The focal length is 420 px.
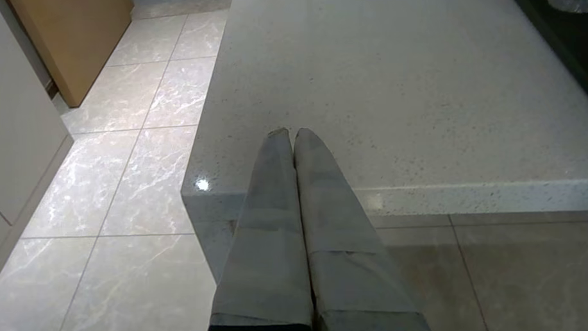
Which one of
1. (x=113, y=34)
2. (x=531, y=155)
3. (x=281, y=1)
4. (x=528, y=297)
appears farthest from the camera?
(x=113, y=34)

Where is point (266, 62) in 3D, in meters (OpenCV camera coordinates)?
(-0.038, -0.136, 0.549)

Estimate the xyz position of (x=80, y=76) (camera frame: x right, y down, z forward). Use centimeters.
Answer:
(-118.7, -49.7, 219.0)

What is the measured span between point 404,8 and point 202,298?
3.484 feet

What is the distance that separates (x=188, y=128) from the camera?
1872 millimetres

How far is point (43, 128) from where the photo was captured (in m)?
1.689

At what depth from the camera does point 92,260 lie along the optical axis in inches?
56.63

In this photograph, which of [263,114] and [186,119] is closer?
[263,114]

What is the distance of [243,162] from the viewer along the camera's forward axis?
1.406 feet

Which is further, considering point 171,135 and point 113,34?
point 113,34

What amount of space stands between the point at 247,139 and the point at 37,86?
5.330ft

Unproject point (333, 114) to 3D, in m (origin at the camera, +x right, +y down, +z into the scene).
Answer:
(0.042, -0.057, 0.469)

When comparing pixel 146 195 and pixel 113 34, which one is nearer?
pixel 146 195

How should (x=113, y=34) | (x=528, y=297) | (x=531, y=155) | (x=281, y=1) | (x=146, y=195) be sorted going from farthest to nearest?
(x=113, y=34)
(x=146, y=195)
(x=528, y=297)
(x=281, y=1)
(x=531, y=155)

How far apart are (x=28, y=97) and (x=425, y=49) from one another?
5.446 feet

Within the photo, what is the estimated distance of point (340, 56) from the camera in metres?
0.542

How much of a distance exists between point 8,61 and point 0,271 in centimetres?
79.8

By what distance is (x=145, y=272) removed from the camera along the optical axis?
4.565 feet

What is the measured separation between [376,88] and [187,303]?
1.069 m

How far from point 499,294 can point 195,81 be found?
5.580ft

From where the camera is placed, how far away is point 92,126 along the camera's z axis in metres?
1.999

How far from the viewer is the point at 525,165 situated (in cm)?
40.0

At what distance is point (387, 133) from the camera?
1.450 ft
